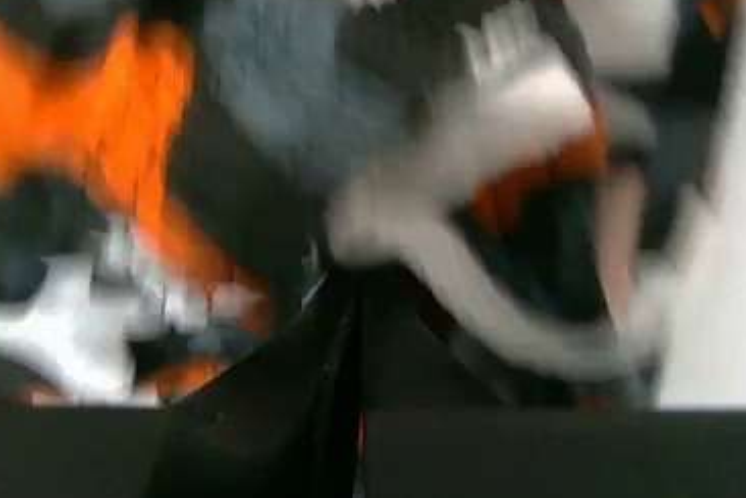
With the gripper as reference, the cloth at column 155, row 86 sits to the left.
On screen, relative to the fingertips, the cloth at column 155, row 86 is higher.
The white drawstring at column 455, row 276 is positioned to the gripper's right.
